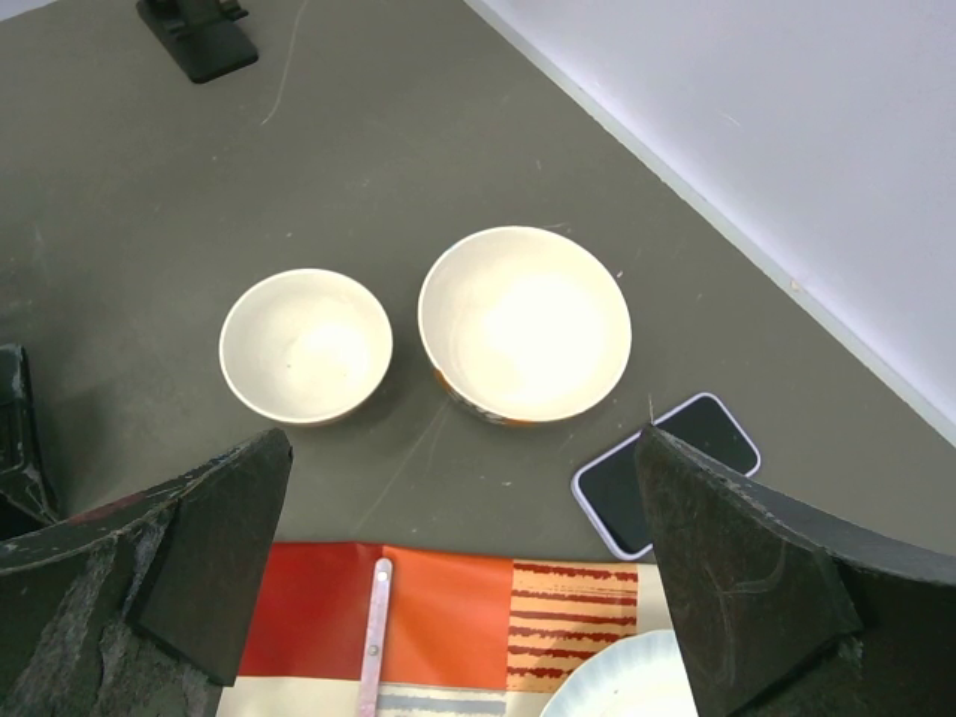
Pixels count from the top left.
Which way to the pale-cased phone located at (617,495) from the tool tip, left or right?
right

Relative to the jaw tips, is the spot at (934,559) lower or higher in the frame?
lower

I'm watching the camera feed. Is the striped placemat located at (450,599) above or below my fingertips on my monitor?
below

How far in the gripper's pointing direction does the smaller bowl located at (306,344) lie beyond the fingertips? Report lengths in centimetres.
22.0 cm

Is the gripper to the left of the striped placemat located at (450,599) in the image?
no

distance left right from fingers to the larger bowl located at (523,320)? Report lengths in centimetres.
4.2 cm to the right

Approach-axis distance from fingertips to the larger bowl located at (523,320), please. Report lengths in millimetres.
256 mm

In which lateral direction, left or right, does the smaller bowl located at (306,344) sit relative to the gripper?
left

